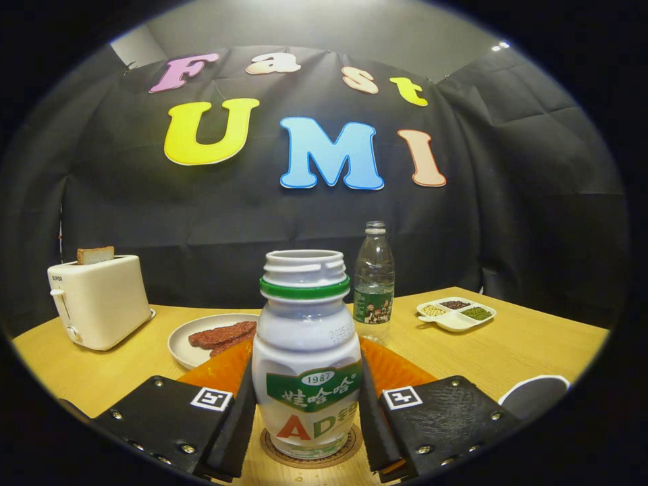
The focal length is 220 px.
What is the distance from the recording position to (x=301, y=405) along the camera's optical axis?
0.078 meters

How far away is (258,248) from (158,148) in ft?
1.626

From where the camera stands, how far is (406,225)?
2.368 feet

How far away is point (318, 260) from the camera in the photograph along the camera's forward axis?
9.3cm

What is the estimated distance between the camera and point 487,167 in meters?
0.745

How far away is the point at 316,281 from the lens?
0.091 m

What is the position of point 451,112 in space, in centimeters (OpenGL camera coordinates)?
(66.1, 77.1, -79.2)

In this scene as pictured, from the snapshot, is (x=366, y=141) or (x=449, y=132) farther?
(x=449, y=132)

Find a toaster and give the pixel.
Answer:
(96, 300)

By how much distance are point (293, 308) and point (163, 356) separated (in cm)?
27.9

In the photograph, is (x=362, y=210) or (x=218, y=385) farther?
(x=362, y=210)

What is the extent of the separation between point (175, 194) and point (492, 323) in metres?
0.831

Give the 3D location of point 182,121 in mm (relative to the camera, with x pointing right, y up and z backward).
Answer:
(-445, 459, -499)

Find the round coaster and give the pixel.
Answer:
[312,464]

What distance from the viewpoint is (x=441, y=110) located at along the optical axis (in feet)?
2.654

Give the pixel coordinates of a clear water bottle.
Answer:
(374, 280)

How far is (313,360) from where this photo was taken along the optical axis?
8.2 centimetres

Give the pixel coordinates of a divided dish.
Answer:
[457, 314]

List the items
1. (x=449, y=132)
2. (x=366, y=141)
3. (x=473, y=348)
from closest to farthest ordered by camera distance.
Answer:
(x=473, y=348) → (x=366, y=141) → (x=449, y=132)

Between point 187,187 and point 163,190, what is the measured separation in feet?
0.259

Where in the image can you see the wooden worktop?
[521, 351]

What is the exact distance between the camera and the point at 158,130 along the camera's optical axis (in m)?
0.470

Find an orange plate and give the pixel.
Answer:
[399, 369]
